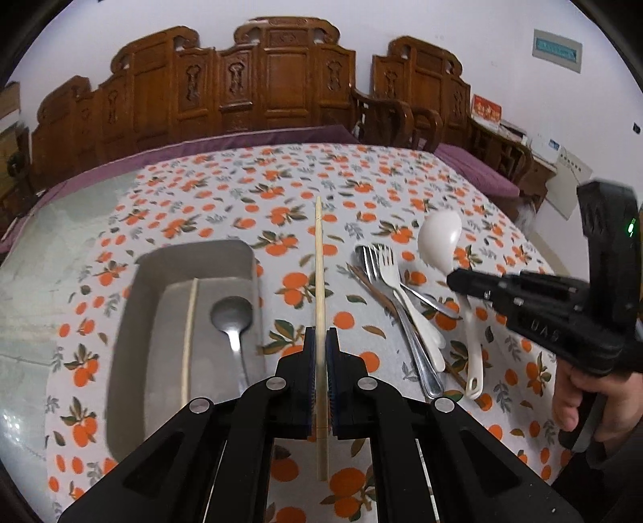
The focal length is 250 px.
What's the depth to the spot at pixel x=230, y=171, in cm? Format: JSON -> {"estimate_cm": 44.9}
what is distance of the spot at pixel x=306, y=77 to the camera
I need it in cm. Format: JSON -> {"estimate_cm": 93.0}
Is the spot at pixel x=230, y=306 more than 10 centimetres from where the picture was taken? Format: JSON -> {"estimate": true}
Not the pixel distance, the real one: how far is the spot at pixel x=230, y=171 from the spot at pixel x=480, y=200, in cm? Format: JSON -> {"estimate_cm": 56.4}
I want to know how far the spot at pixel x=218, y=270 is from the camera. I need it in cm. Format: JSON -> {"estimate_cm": 25.0}
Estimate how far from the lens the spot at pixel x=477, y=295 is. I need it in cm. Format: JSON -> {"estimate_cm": 15.8}
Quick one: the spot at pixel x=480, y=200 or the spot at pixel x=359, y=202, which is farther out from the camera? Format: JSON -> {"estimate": "spot at pixel x=480, y=200"}
